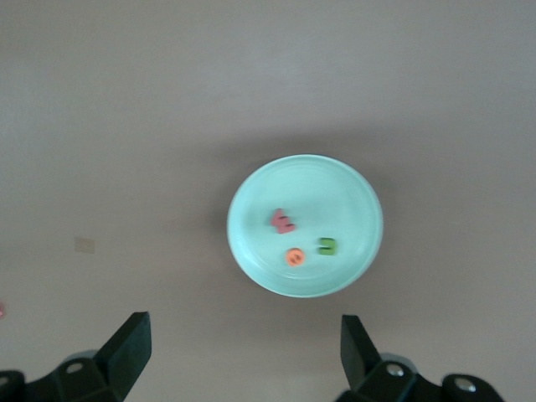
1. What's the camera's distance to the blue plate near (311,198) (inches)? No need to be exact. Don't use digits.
seventeen inches
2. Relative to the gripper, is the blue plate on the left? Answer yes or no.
no
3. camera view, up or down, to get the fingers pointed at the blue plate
up
